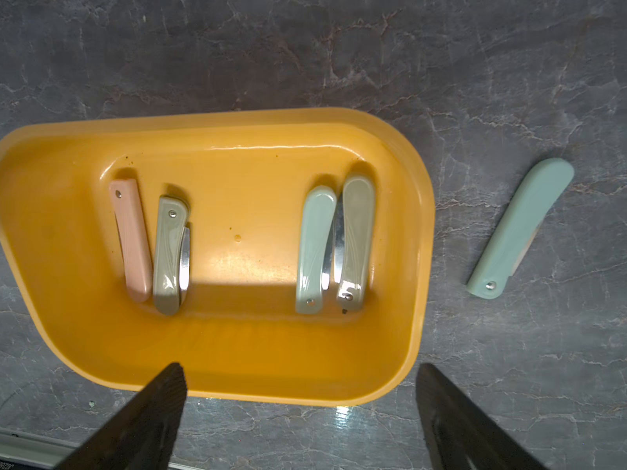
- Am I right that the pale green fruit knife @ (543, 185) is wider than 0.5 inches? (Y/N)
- Y
